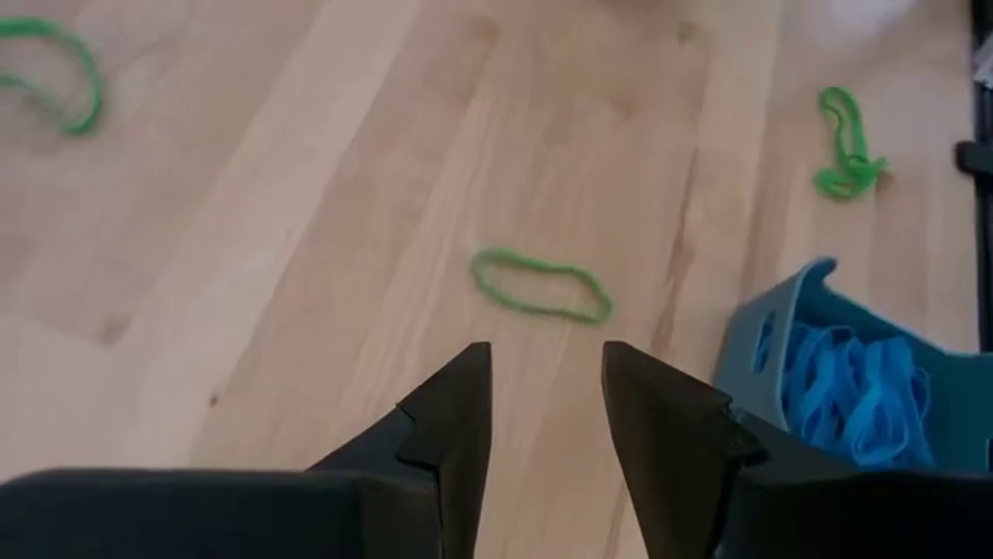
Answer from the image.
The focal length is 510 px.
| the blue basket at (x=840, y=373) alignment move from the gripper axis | right: 164 millimetres, down: 75 millimetres |
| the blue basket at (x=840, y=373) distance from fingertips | 221 millimetres |
